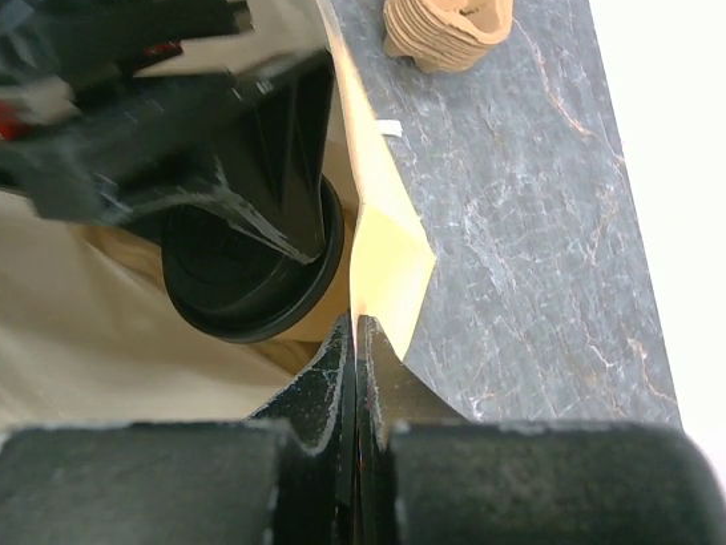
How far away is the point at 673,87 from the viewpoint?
61.4 centimetres

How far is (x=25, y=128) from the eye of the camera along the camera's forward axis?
0.337 feet

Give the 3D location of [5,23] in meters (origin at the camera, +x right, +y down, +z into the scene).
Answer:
(-0.075, -0.052, 0.107)

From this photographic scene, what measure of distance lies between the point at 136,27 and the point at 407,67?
0.440m

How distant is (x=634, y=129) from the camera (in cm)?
66.1

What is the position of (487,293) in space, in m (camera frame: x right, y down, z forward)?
(0.125, 0.021, 0.524)

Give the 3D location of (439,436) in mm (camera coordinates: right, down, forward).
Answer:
(5, 11, 34)

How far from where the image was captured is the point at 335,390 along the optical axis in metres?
0.094

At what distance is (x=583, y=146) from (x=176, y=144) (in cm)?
61.6

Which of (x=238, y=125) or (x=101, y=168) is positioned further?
(x=238, y=125)

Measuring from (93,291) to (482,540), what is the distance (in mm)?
389

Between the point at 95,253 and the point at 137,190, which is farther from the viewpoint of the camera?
the point at 95,253

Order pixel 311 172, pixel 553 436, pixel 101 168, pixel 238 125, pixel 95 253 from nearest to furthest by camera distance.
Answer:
pixel 553 436, pixel 101 168, pixel 238 125, pixel 311 172, pixel 95 253

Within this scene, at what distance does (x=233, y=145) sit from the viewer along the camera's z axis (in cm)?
14.8

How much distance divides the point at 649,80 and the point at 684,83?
0.147 feet

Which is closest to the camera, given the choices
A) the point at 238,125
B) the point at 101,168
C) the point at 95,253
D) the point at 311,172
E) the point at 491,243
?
the point at 101,168

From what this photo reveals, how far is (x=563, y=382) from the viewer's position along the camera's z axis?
1.801 feet

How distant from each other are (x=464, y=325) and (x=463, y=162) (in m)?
0.168

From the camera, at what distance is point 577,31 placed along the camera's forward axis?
26.14 inches

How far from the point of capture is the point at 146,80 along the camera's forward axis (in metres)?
0.128

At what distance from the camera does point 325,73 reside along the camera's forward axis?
16.8 centimetres

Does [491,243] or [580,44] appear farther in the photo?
[580,44]

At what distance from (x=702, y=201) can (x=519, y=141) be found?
0.230 metres
